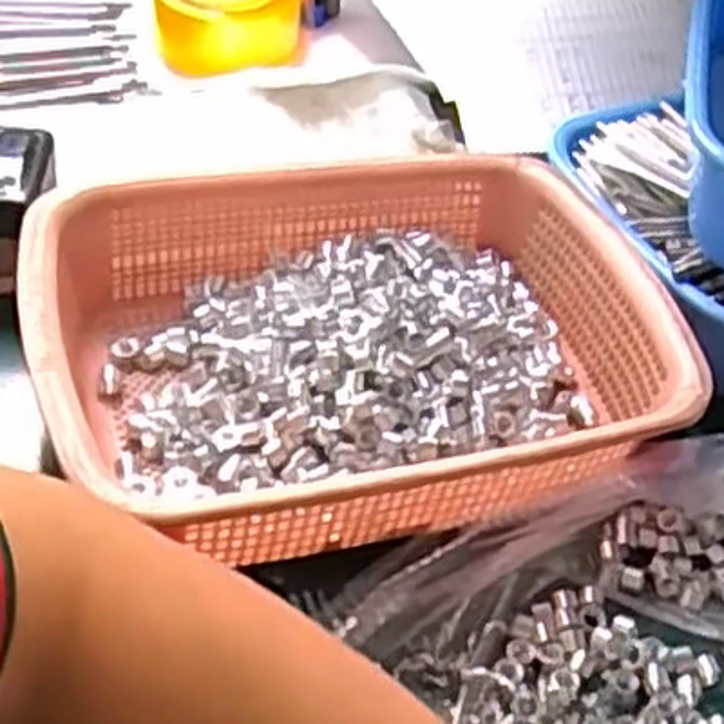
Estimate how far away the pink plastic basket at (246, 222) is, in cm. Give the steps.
Opposite edges: (34, 397), (692, 331)
Actual span ≈ 31.7 cm
Span in the image = √((692 − 34)² + (397 − 331)²) = 661 px
Focal length ≈ 1130 px
Depth = focal length × actual span / span in the image = 1130 × 31.7 / 661 = 54.2 cm
